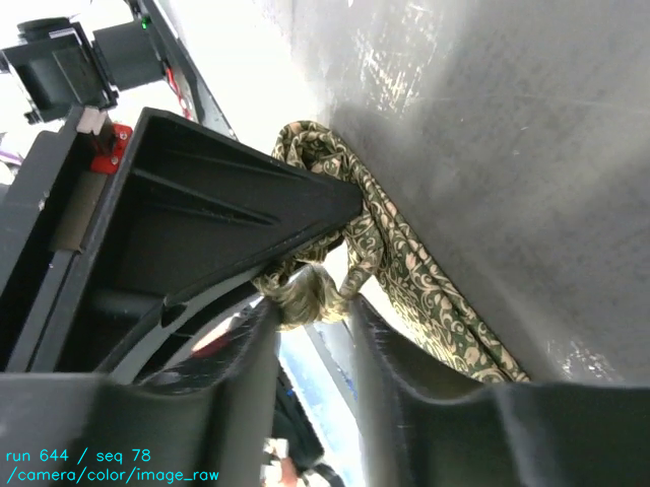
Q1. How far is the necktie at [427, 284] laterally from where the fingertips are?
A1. 37 mm right

